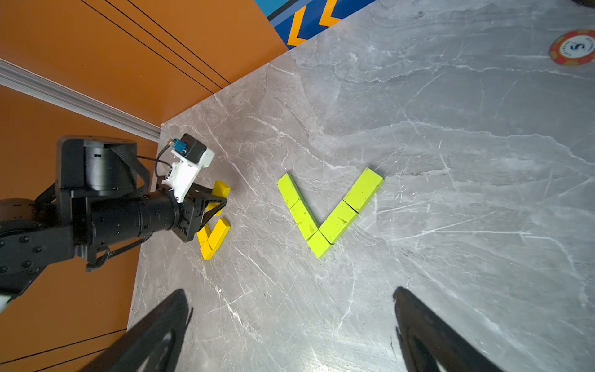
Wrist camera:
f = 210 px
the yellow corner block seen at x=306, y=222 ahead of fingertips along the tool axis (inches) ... 9
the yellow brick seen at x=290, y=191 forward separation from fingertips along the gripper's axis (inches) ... 11
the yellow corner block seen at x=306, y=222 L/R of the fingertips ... right
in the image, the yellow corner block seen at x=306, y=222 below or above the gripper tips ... above
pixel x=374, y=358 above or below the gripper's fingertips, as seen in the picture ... below
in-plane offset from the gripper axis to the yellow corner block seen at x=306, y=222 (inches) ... right 1, down 5
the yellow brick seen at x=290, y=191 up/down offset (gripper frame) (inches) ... down 4
